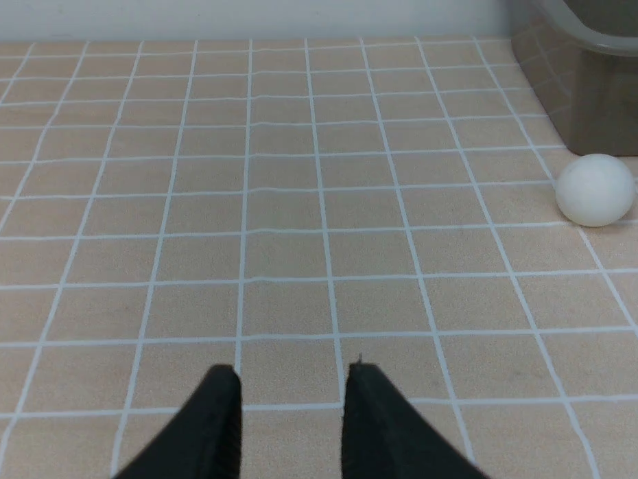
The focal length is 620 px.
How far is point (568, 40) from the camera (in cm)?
34.3
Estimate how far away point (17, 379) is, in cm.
28.6
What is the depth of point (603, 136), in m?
0.388
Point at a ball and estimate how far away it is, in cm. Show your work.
Pixel: (595, 187)
Edge pixels: (579, 158), (611, 222)
Size in the image = √((611 - 579)² + (222 - 158)²) = 72 px
Physical size ≈ 4.0 cm
Distance = focal length · physical size / size in the image = 620 · 4.0 / 72 = 34.4 cm
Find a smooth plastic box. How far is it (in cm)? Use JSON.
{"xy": [617, 55], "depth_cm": 34.0}
